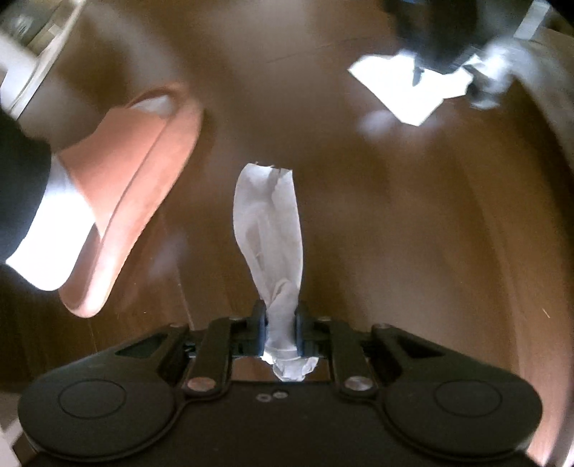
Prompt: please estimate depth for the spot at (250, 241)
Answer in millimeters.
Response: 143

Prompt: For this image, determine the depth of the spot at (68, 320). Answer in millimeters.
Response: 271

Prompt: Nearer to camera: the spot at (165, 78), or the spot at (359, 303)?
Response: spot at (359, 303)

Prompt: Tell me how far it is between the spot at (359, 303) and the spot at (165, 78). Answer in millimeters.
Response: 343

Prompt: Please give distance of the spot at (68, 320) from the spot at (340, 76). Answer in millimeters.
Response: 459

Prompt: which one is more distant the spot at (66, 143) or the spot at (368, 303)
Response: spot at (66, 143)

Prompt: What depth would a depth sensor at the camera report for the spot at (340, 76) in millimeters?
Response: 235

